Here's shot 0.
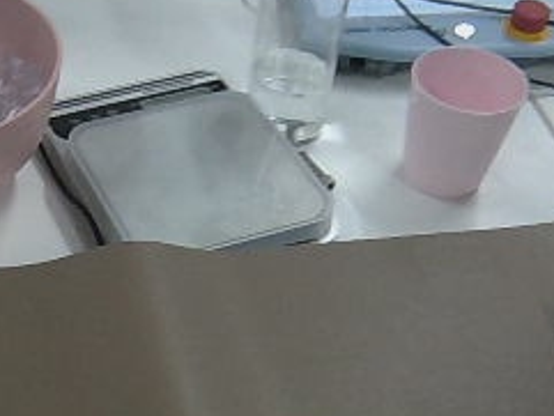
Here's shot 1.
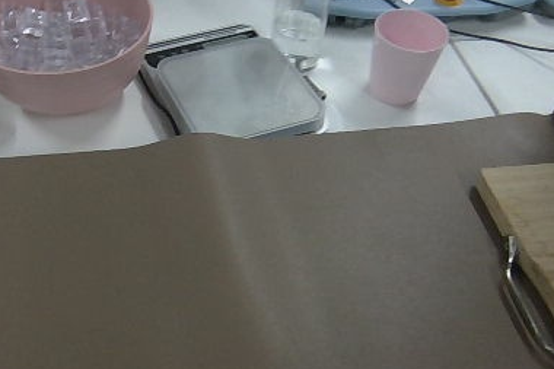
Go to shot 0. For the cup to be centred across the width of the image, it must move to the left.
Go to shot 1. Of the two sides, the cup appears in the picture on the right.
